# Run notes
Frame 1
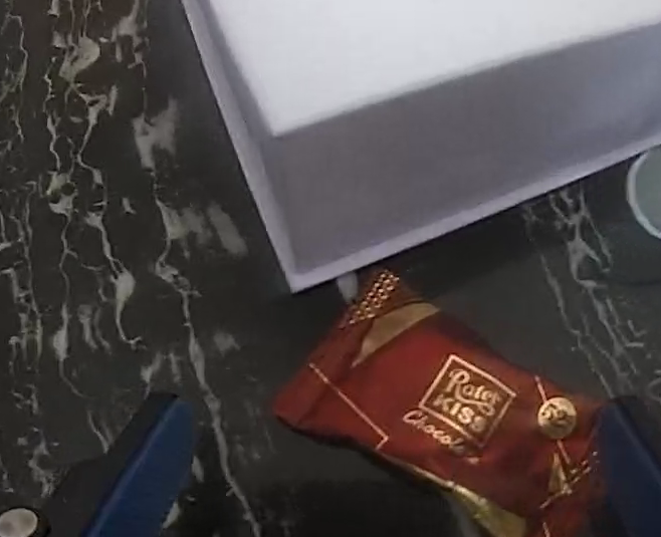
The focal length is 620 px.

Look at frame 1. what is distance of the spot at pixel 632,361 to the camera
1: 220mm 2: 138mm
2
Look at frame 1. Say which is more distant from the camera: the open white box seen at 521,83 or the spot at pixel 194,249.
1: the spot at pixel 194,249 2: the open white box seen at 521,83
1
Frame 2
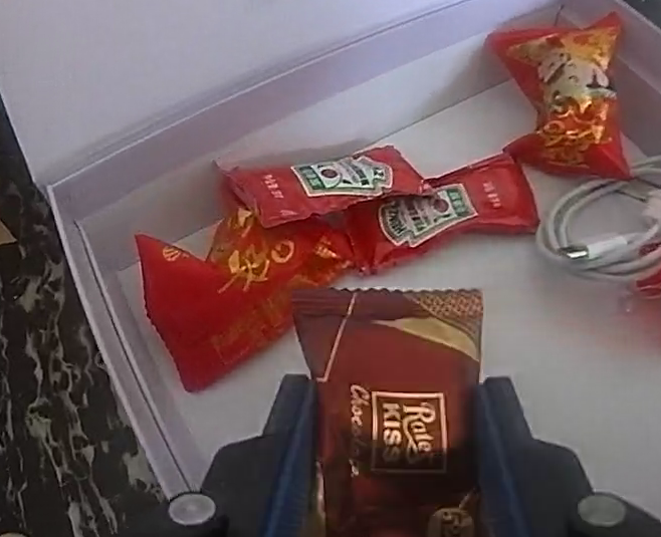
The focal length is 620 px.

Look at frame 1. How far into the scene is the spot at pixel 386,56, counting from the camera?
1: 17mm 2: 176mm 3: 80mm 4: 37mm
2
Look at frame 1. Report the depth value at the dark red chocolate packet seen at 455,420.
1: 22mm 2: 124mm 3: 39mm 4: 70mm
2
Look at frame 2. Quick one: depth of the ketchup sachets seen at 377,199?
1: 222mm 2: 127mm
1
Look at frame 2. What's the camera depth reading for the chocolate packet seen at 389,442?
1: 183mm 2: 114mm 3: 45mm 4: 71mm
2
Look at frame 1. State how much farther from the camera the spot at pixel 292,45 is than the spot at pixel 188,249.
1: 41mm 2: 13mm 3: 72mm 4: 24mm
4
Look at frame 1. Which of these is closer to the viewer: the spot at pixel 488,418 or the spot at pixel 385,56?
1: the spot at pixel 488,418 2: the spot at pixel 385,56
1
